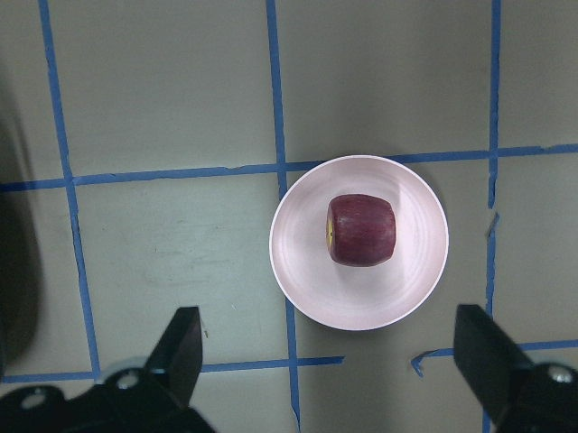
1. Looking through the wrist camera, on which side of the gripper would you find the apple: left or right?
Right.
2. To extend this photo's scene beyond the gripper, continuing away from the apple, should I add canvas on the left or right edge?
Left.
